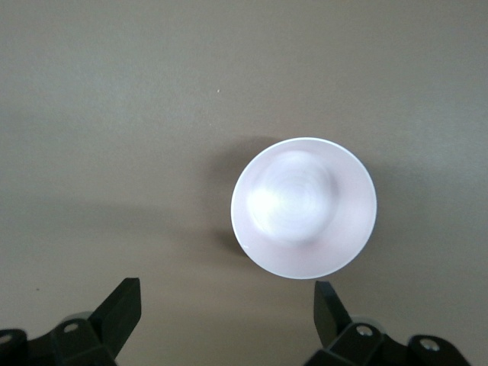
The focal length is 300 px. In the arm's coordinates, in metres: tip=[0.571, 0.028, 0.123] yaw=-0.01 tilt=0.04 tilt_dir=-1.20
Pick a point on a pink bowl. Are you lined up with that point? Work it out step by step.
Pink bowl: at (303, 207)
Going straight down, the gripper lands at: (234, 232)
Gap right in the picture ≈ 0.069 m
Gap up in the picture ≈ 0.025 m
Picture right, in the arm's axes = (cos(yaw), sin(yaw)) = (cos(-0.01), sin(-0.01)) = (1.000, -0.010)
Picture up, in the arm's axes = (-sin(yaw), cos(yaw)) = (0.010, 1.000)
Move = gap right · picture right + gap up · picture up = 0.069 · (1.000, -0.010) + 0.025 · (0.010, 1.000) = (0.069, 0.024) m
Goal = tip + move = (0.571, 0.028) + (0.069, 0.024) = (0.640, 0.052) m
Length of the move = √(0.069² + 0.024²) = 0.073 m
Lined up (within 0.02 m)? 0.073 ≥ 0.02, so no
